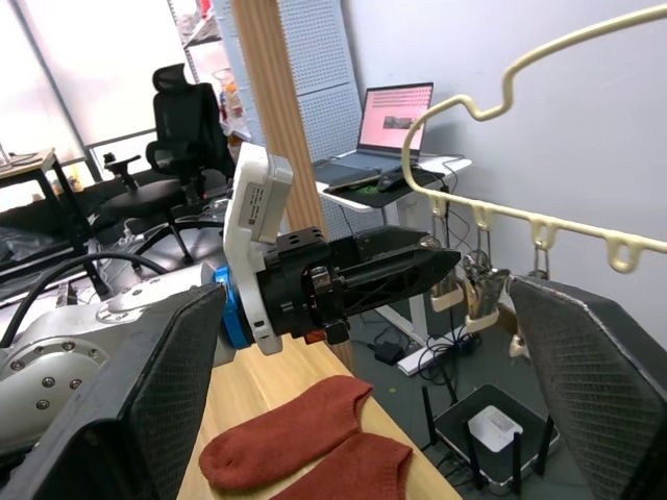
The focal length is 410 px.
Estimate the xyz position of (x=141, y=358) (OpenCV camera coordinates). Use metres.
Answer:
(-0.032, 0.019, 0.068)

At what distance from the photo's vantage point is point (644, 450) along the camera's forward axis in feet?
0.202

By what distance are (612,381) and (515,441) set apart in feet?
3.305

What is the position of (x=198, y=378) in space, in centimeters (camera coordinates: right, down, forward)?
(-2.9, 2.8, 8.6)

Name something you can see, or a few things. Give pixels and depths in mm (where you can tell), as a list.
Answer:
- office chair [178, 116]
- laptop [395, 116]: 1348 mm

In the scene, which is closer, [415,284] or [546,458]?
[415,284]

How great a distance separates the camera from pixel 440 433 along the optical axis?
1081 mm

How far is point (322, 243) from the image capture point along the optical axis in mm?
236

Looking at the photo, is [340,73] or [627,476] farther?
[340,73]

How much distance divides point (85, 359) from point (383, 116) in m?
1.332

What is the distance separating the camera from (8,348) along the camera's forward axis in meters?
0.212

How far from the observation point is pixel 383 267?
23.9 centimetres

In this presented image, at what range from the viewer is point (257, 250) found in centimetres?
22.5

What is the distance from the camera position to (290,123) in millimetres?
459

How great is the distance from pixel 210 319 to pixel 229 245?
0.127m

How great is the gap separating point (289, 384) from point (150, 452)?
437 mm

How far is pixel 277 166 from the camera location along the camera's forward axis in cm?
20.6

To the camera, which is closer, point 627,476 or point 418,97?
point 627,476
